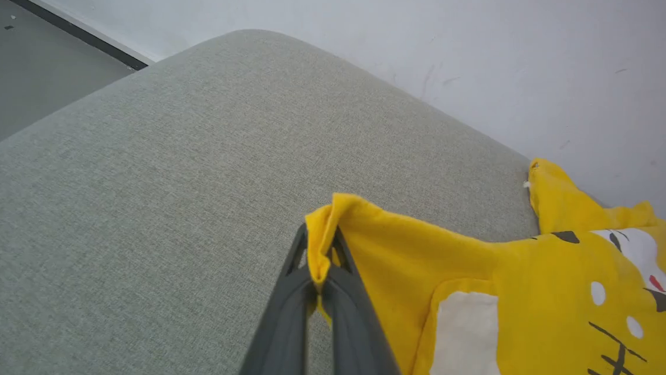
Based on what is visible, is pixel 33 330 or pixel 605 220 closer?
pixel 33 330

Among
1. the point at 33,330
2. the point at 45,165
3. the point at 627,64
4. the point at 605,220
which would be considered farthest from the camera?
the point at 627,64

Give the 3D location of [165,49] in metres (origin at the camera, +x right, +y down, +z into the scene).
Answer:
(-0.475, -0.390, 0.804)

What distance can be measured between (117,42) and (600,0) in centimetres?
115.9

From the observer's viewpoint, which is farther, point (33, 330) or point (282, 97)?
point (282, 97)

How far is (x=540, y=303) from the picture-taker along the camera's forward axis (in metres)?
0.20

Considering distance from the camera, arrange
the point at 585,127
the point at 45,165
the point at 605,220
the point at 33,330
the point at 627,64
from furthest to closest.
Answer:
1. the point at 585,127
2. the point at 627,64
3. the point at 605,220
4. the point at 45,165
5. the point at 33,330

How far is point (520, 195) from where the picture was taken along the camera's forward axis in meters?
0.32

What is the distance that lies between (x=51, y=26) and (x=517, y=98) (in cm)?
155.0

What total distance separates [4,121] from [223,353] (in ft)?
3.32

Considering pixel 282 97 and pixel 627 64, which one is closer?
pixel 282 97

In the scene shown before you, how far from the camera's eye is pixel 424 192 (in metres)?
0.28

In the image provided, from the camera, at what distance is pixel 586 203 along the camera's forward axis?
0.994ft

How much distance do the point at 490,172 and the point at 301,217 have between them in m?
0.24

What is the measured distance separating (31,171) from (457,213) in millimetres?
349

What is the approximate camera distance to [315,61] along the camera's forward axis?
41.1 centimetres

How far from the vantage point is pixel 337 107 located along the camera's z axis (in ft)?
1.10

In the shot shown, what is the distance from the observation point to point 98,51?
99.1 cm

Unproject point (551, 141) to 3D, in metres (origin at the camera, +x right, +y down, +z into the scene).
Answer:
(0.381, -0.080, 0.502)

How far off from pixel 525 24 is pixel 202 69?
454 mm

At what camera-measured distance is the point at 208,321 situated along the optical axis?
0.17 metres

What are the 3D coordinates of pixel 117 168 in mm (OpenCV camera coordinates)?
(-168, -15, 222)

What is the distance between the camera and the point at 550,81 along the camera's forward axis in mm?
450
